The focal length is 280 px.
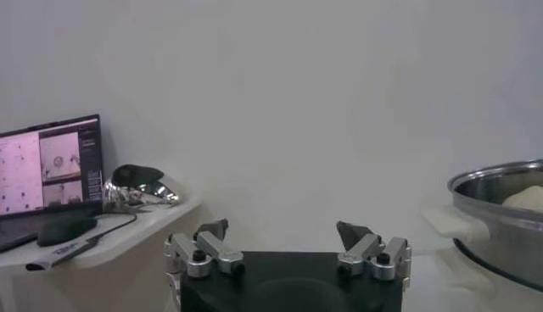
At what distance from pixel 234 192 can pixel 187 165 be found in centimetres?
14.7

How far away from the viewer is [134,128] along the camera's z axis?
764 mm

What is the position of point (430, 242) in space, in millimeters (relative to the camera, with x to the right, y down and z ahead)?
(366, 199, 642)

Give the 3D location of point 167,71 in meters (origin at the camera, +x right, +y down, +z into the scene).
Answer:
(-0.279, -0.227, 0.737)

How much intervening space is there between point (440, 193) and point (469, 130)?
0.507 feet

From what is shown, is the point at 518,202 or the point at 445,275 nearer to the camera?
the point at 445,275

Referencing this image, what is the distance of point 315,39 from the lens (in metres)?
0.665

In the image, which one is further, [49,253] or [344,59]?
[344,59]

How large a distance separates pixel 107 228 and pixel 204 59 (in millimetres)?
453

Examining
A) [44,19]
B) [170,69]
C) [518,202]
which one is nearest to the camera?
[518,202]

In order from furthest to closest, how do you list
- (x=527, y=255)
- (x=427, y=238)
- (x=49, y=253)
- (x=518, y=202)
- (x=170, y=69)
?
(x=170, y=69) → (x=427, y=238) → (x=49, y=253) → (x=518, y=202) → (x=527, y=255)

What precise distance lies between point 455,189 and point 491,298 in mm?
139

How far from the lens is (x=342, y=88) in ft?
2.165

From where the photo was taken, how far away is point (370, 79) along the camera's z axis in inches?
25.49

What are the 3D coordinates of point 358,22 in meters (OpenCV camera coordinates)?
(0.199, -0.313, 0.645)

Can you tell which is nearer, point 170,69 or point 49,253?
point 49,253

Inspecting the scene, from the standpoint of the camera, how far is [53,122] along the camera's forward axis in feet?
2.551

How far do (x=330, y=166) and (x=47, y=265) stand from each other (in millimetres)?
548

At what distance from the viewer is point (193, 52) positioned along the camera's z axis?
72.1 centimetres

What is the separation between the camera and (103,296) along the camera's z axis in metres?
0.816

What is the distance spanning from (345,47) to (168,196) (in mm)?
550

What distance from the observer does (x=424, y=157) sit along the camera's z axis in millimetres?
636

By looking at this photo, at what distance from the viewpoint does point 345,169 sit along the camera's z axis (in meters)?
0.668
